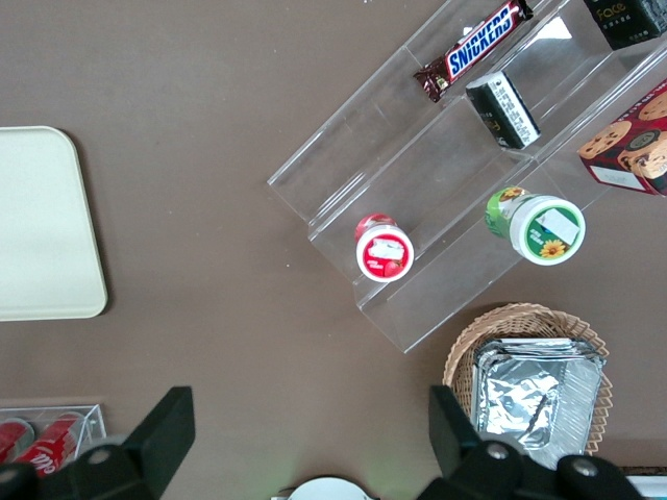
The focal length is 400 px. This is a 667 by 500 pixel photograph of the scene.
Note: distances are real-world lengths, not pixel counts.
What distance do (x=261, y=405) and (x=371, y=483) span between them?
0.784ft

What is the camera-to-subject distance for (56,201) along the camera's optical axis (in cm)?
53.7

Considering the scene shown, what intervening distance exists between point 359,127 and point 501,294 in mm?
313

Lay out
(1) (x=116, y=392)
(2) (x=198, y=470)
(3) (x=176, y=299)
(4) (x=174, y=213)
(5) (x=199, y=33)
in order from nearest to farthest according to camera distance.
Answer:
(5) (x=199, y=33) < (4) (x=174, y=213) < (3) (x=176, y=299) < (1) (x=116, y=392) < (2) (x=198, y=470)

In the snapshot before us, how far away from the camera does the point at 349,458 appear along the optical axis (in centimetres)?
66.4

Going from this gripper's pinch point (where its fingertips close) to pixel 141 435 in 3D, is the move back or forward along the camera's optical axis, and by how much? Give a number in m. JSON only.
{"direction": "back", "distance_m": 0.048}

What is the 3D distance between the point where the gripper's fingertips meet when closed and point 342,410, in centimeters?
52.4

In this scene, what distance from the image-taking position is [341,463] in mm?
666

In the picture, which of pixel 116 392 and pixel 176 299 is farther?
pixel 116 392

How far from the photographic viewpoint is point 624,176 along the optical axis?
333mm

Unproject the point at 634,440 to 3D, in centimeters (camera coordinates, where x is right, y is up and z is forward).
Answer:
(48.8, -31.3, 65.7)

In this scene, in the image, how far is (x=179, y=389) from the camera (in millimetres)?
133

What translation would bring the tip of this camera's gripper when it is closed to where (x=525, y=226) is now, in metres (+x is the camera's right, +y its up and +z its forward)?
(0.158, 0.072, 0.162)

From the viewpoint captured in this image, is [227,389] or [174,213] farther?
[227,389]

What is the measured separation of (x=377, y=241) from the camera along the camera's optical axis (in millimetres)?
382

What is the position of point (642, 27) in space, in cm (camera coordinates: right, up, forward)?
(27.7, 20.3, 36.3)

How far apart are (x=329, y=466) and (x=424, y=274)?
43.3 cm

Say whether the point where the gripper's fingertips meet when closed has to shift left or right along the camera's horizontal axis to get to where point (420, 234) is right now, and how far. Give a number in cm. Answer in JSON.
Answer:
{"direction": "right", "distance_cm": 9.9}

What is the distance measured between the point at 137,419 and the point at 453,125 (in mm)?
639

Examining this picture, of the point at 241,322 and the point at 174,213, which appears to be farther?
the point at 241,322

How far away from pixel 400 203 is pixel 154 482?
0.394 metres

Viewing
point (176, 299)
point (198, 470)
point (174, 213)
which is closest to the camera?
point (174, 213)

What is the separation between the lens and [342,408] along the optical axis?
2.088 feet

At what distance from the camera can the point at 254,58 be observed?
0.492 meters

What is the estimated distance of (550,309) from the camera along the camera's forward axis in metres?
0.547

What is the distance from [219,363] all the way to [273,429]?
145 millimetres

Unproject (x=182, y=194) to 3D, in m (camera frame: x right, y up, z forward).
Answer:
(-0.209, 0.076, 0.538)
